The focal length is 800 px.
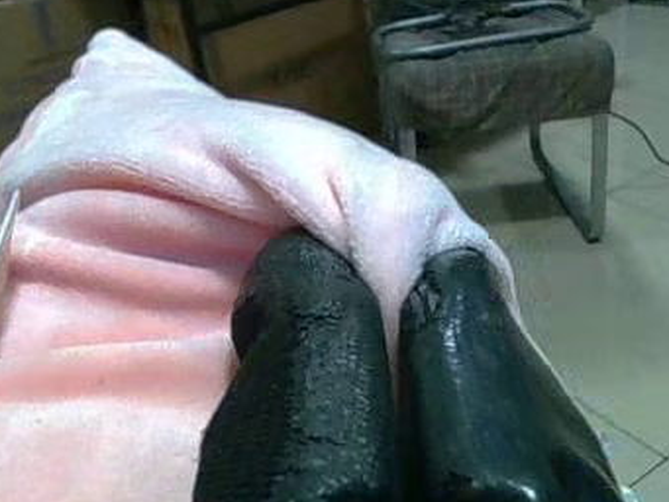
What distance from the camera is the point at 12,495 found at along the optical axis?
0.305 feet

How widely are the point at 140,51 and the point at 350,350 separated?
0.469 ft

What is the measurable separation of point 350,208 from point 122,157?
0.153 ft

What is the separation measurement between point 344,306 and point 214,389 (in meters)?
0.027

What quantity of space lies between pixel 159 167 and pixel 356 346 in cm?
5.5

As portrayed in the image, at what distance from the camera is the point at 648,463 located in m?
1.129

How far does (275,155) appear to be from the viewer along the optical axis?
0.104 m

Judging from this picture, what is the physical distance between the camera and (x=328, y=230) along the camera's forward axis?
0.090 metres

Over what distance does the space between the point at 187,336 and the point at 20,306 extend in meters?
0.030

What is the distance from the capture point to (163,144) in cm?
11.9

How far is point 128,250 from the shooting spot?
0.119 m

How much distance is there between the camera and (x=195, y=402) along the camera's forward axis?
3.80 inches

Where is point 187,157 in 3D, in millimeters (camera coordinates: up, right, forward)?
(14, -22, 115)

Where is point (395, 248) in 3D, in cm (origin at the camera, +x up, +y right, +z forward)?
(0.0, 0.6, 8.5)

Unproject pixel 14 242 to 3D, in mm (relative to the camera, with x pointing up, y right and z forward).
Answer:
(1, -50, 124)

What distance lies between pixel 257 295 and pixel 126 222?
0.041 m

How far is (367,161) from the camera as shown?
0.098m

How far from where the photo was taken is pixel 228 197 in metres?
0.109
